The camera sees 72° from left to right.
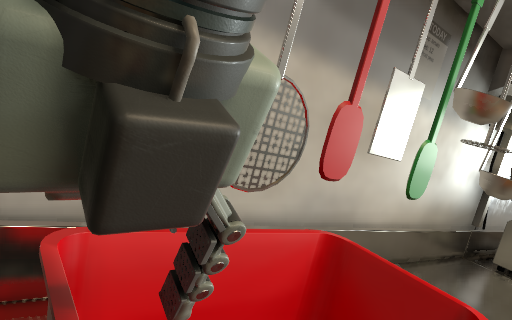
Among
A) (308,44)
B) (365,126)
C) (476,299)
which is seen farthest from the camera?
(476,299)

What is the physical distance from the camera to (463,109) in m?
0.527

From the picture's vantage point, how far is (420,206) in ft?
3.382

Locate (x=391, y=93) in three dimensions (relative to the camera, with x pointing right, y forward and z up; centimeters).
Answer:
(16.0, 41.4, 7.9)

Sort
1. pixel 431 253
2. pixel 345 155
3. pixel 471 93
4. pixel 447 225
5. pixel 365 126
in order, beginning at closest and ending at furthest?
pixel 345 155
pixel 471 93
pixel 365 126
pixel 431 253
pixel 447 225

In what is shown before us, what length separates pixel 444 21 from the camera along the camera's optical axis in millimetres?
857

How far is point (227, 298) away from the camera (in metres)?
0.382

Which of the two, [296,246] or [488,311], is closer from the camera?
[296,246]

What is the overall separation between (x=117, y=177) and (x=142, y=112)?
0.016 meters

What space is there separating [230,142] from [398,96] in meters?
0.388

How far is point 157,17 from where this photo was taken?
7.8 centimetres

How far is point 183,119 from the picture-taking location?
7.9cm

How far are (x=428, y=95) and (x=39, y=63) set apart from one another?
38.17 inches

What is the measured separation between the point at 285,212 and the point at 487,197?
0.962 m

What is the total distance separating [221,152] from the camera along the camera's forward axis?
0.088 meters

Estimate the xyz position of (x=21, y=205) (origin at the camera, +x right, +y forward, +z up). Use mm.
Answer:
(-288, 430, -56)

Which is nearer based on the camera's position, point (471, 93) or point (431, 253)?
point (471, 93)

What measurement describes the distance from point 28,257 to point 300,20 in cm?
53.4

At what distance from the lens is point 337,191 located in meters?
0.785

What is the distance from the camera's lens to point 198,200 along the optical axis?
0.095 m

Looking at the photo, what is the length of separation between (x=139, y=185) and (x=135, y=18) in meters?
0.037

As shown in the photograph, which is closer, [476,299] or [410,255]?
[476,299]

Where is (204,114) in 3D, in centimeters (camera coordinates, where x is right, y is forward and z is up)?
(-1.2, 8.4, 1.1)
